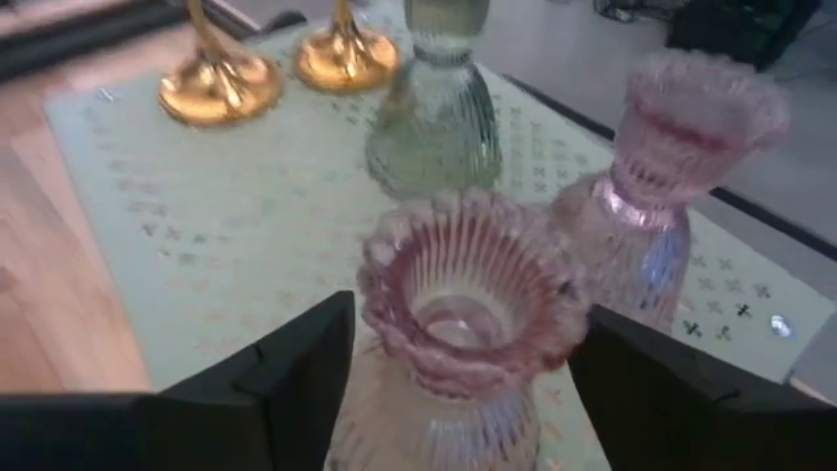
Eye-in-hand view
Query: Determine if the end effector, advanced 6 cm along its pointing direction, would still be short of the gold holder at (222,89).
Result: Yes
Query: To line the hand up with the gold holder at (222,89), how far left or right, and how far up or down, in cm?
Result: Left: 11.6 cm, then up: 5.0 cm
